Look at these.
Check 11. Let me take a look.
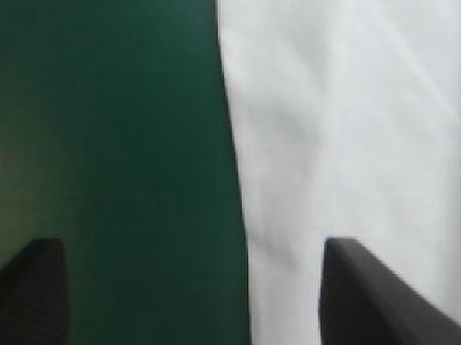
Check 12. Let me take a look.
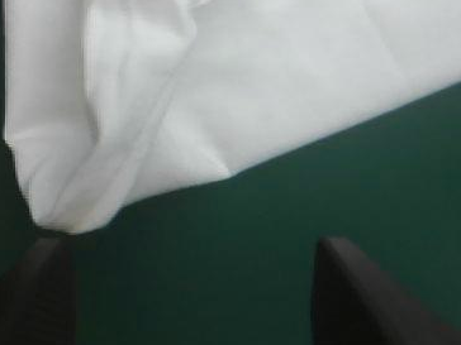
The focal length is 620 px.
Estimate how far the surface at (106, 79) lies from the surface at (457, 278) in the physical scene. Roughly 5.5 inches.
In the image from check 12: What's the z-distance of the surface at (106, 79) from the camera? Roughly 6.9 inches.
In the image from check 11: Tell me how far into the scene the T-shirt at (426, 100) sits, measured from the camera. Roughly 9.0 inches.
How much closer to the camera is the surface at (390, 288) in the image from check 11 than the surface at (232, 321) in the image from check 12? 4.7 inches.
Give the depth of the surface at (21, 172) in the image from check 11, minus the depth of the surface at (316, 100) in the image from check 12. 1.4 inches.
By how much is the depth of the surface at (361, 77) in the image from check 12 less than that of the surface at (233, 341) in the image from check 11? 1.9 inches.
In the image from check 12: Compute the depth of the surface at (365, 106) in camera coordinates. Roughly 8.1 inches.
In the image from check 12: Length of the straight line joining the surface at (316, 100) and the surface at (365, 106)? Roughly 0.6 inches.
